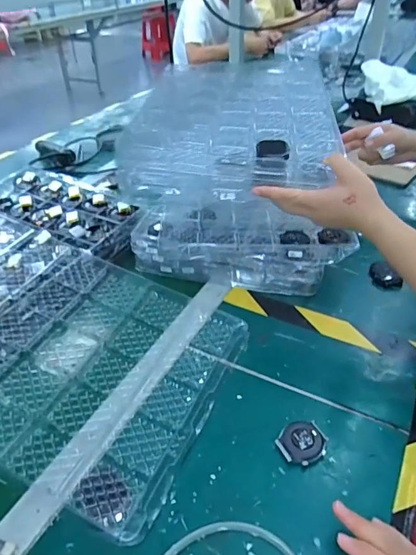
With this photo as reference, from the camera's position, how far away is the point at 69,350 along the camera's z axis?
527 millimetres

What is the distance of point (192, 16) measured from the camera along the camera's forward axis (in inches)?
76.32

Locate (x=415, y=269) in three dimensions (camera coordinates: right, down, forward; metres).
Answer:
(0.244, -0.010, 0.505)

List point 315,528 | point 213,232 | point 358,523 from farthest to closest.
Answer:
point 213,232, point 315,528, point 358,523

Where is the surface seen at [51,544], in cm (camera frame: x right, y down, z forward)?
(-14.2, 24.2, 39.0)

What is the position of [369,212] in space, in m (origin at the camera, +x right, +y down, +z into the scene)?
(0.192, -0.077, 0.512)

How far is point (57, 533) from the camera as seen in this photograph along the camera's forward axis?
15.64 inches

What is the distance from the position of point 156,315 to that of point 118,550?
281 mm

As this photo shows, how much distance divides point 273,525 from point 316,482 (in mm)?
62

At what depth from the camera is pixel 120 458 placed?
0.438 m

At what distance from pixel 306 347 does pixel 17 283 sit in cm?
40.9

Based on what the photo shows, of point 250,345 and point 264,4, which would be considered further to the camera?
point 264,4

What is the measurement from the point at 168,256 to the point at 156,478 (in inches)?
13.83

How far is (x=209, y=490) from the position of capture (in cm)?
42.5

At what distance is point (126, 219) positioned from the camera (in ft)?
2.459

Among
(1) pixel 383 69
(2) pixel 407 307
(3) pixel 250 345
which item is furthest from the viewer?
(1) pixel 383 69

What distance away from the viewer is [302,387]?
1.715 feet

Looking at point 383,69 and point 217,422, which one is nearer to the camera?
point 217,422

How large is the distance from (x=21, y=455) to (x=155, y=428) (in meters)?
0.134

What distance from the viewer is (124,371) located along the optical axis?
20.49 inches

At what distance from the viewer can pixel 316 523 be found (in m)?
0.399

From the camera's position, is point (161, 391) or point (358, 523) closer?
point (358, 523)

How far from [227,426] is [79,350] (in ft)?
0.659
